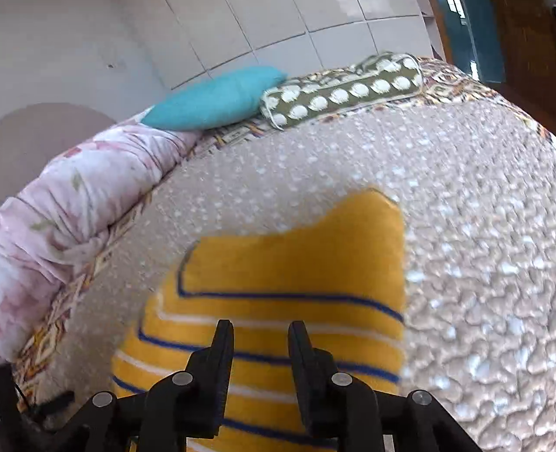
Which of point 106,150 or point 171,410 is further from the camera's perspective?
point 106,150

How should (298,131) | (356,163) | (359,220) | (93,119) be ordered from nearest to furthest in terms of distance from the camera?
(359,220)
(356,163)
(298,131)
(93,119)

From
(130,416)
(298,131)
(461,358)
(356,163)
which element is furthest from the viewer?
(298,131)

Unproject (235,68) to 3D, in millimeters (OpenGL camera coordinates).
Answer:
(-311, 1268, -1864)

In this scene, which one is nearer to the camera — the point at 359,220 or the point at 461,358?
the point at 461,358

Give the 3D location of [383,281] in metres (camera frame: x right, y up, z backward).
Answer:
(0.075, -0.037, -0.178)

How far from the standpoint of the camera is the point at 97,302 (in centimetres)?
37.0

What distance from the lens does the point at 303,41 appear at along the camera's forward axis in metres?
1.661

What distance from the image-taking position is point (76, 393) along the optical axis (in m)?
0.228

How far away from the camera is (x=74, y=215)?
0.486 meters

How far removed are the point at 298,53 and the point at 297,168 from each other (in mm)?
1757

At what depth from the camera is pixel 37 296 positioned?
416 mm

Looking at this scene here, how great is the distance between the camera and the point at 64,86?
3.883 feet

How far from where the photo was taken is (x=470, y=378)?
13.1 cm

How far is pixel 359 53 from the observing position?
5.439 ft

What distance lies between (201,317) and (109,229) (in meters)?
0.610

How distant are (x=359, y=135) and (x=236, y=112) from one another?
14.91 inches

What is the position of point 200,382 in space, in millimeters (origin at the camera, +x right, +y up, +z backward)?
(-24, -49, -72)

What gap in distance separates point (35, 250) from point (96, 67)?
5.951ft

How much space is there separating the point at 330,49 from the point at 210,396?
2.167 meters

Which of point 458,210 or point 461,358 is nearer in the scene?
point 461,358

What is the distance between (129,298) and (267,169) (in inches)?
13.44

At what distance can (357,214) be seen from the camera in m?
0.231
